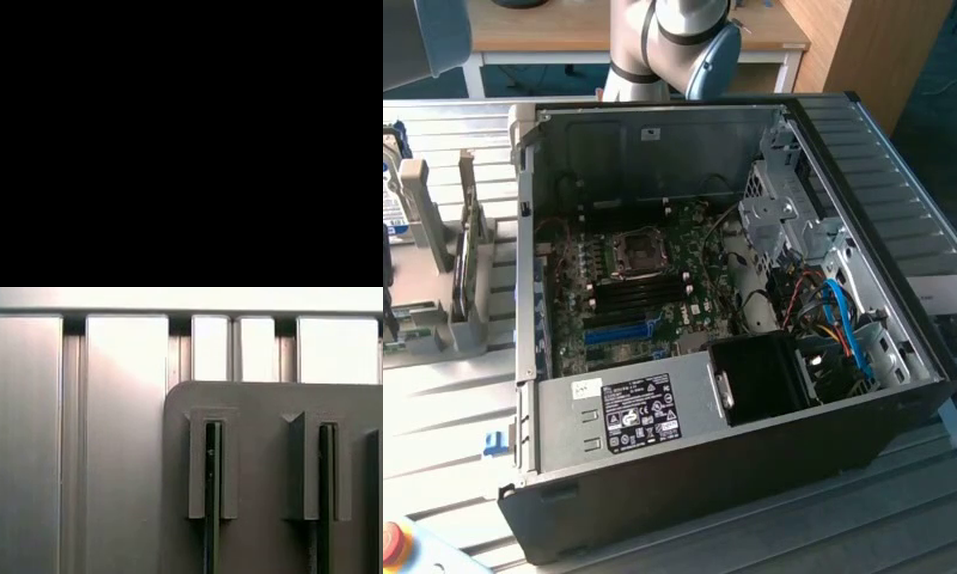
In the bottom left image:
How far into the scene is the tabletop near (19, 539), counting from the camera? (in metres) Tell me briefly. Close to 0.188 m.
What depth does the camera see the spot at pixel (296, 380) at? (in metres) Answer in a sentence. The spot at pixel (296, 380) sits about 0.200 m away.
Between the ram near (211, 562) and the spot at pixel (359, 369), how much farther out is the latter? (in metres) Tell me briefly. Just about 0.036 m.
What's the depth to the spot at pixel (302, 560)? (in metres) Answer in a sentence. It's 0.181 m away.
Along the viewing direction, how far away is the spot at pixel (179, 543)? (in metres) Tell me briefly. Depth: 0.184 m.
